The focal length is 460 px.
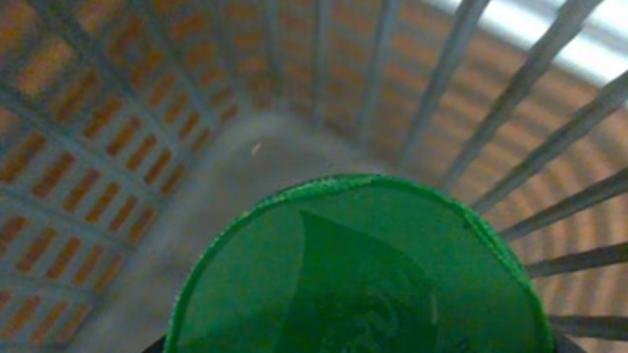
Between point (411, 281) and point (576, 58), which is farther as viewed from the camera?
point (576, 58)

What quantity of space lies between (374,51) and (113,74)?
5.25 inches

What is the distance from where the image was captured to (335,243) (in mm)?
82

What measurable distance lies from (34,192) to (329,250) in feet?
0.654

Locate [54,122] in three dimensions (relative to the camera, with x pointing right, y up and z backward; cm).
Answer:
(-11.8, 2.5, -22.3)

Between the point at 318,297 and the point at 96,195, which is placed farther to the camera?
the point at 96,195

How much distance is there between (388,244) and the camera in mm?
80

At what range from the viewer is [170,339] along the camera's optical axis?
0.265 ft

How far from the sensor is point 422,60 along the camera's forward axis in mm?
227

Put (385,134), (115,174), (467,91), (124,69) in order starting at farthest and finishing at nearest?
1. (385,134)
2. (115,174)
3. (124,69)
4. (467,91)

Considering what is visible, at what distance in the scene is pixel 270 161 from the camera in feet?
1.140

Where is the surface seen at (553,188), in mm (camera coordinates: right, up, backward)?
(131, -6, -236)

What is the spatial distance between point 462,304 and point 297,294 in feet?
0.094

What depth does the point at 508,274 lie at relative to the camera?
76mm

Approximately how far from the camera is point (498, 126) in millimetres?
234

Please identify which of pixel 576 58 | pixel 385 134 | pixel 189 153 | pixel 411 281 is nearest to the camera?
pixel 411 281

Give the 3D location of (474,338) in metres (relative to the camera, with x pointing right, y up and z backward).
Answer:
(0.027, -0.028, -0.075)

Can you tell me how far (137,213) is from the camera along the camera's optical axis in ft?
1.010

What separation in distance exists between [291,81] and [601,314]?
231 millimetres

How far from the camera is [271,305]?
81 mm

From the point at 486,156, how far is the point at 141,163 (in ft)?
0.677

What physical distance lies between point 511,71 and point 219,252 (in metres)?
0.168

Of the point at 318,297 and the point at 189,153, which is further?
the point at 189,153
